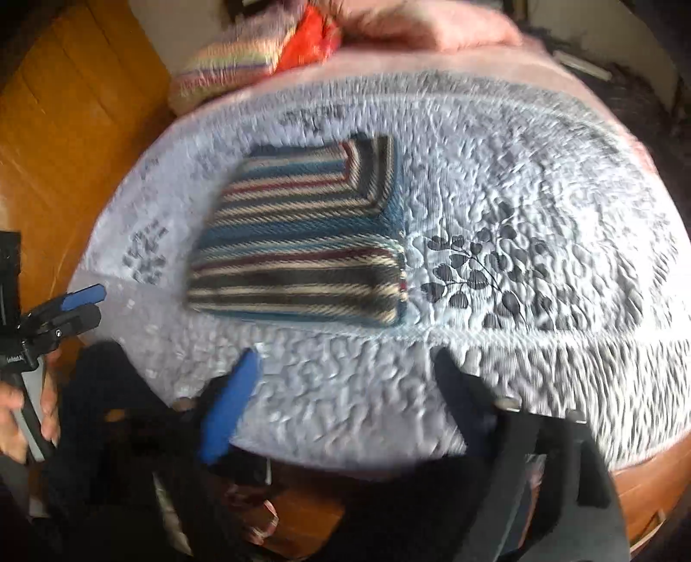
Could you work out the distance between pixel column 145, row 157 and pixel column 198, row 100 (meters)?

0.296

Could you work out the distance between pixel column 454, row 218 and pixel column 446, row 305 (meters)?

0.111

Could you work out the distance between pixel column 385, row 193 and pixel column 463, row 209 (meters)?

0.106

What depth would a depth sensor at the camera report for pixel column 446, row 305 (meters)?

0.253

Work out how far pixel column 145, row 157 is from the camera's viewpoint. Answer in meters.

0.652

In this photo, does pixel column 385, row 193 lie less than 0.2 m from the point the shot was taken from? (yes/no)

No

